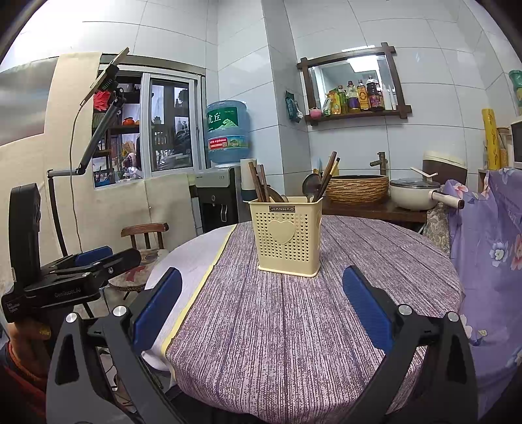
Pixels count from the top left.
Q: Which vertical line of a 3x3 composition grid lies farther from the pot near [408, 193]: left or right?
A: left
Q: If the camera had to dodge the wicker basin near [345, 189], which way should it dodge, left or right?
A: left
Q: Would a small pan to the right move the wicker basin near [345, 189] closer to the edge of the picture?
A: no
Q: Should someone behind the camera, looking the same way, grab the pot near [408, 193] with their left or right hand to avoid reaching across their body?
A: right
